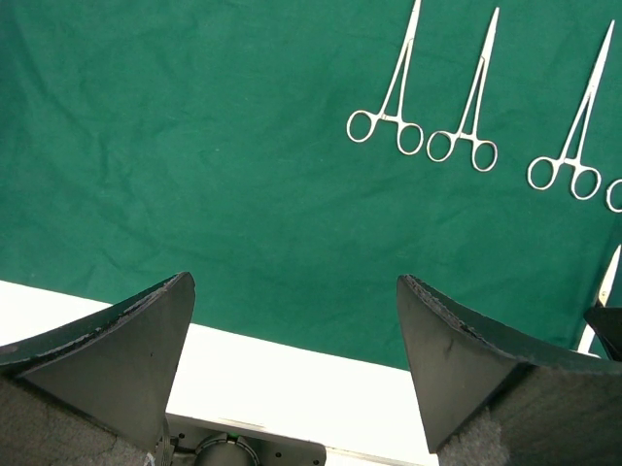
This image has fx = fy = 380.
end effector tip to the slim steel scissor-handled instrument at (586, 106) distance (centimetres): 35.4
end effector tip to the dark green cloth at (173, 140) distance (centimetres): 24.5
